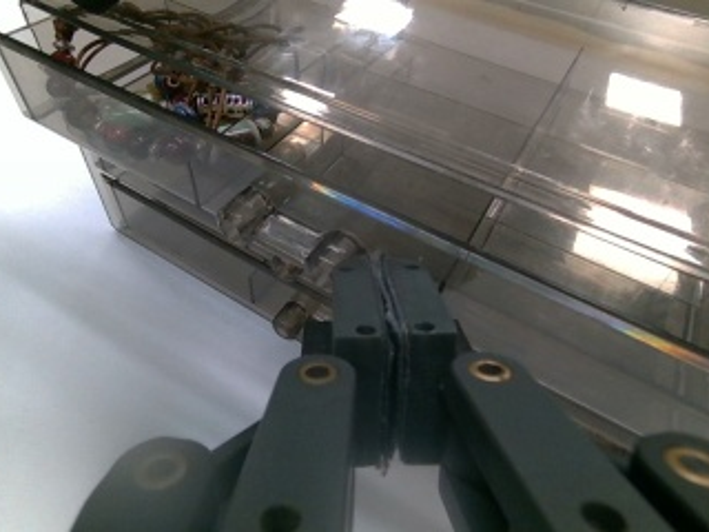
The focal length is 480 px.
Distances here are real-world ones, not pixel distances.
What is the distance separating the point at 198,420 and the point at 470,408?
5.11 inches

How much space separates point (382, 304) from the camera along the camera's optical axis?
0.264ft

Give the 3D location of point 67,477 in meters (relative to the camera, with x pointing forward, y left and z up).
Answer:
(0.150, 0.092, -0.068)

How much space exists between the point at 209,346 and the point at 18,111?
0.649ft

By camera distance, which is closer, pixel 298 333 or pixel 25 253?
pixel 298 333

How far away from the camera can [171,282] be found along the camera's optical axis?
0.657 ft

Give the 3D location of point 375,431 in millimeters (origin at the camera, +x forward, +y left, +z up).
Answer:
(74, -3, -25)

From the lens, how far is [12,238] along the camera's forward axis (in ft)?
0.684

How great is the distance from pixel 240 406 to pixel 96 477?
0.164 feet

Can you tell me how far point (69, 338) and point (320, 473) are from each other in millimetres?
167

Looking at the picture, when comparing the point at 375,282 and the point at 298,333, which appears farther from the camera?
the point at 298,333

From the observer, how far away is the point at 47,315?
0.609 ft

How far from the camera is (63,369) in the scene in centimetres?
17.3

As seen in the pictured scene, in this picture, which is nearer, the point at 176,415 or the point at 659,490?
the point at 659,490

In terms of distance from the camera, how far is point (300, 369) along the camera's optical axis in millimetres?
68

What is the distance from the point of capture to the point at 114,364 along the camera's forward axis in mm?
175

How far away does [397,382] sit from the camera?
0.075m
